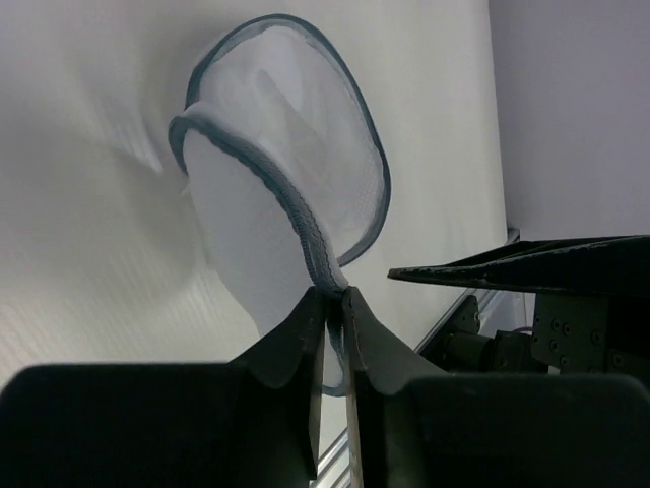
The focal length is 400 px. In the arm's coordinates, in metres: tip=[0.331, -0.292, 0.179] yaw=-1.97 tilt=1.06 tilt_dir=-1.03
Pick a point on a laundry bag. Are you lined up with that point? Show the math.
Laundry bag: pixel (295, 153)
Where the gripper would land if lowered vertically: (157, 260)
Gap right in the picture ≈ 0.116 m
Gap up in the picture ≈ 0.080 m
Picture right, in the arm's axes = (cos(yaw), sin(yaw)) = (cos(-1.97), sin(-1.97)) = (-0.389, -0.921)
Picture up, in the arm's axes = (-sin(yaw), cos(yaw)) = (0.921, -0.389)
Move = gap right · picture right + gap up · picture up = 0.116 · (-0.389, -0.921) + 0.080 · (0.921, -0.389) = (0.029, -0.138) m
Target = tip + move = (0.331, -0.292) + (0.029, -0.138) = (0.360, -0.430) m
Length of the move = √(0.029² + (-0.138)²) = 0.141 m
Lined up (within 0.02 m)? 0.141 ≥ 0.02, so no
